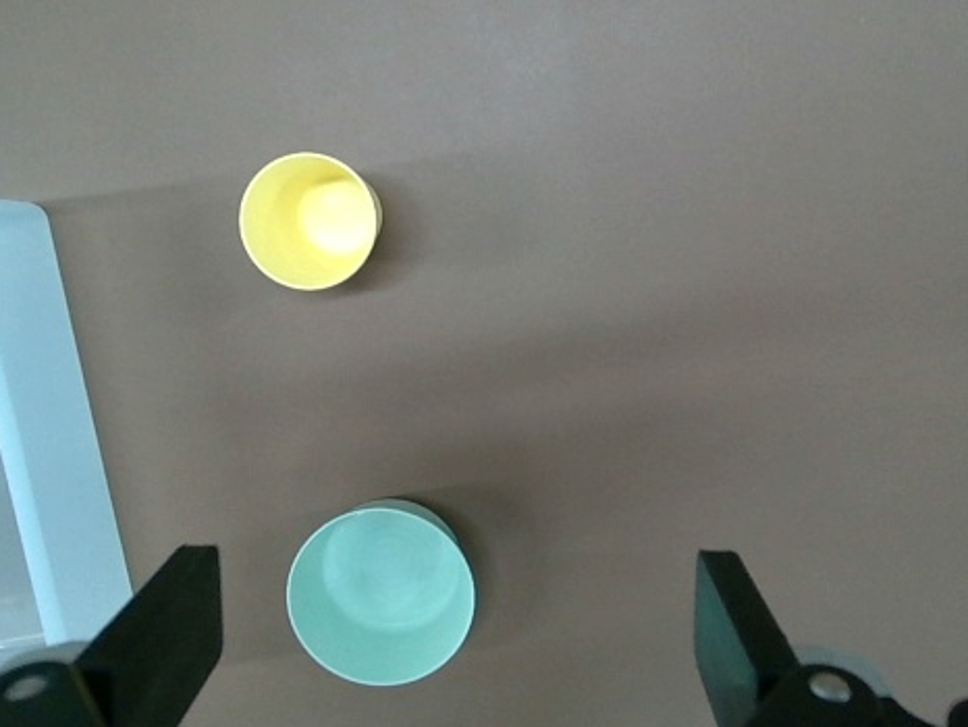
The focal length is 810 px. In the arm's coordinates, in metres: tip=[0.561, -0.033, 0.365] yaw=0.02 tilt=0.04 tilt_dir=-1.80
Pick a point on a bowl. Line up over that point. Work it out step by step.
Bowl: pixel (379, 597)
Spot straight below the gripper: (503, 282)
Offset right in the picture: about -0.090 m
Offset up in the picture: about -0.216 m
Picture right, in the arm's axes = (cos(yaw), sin(yaw)) = (cos(0.02), sin(0.02)) = (1.000, 0.020)
Picture up, in the arm's axes = (-sin(yaw), cos(yaw)) = (-0.020, 1.000)
Move = offset right * picture right + offset up * picture up = -0.090 * (1.000, 0.020) + (-0.216) * (-0.020, 1.000) = (-0.086, -0.218) m
Target = tip + move = (0.561, -0.033) + (-0.086, -0.218) = (0.475, -0.251) m
Distance to move = sqrt((-0.086)^2 + (-0.218)^2) = 0.234 m
Lined up before the move (within 0.02 m)? 0.234 >= 0.02, so no
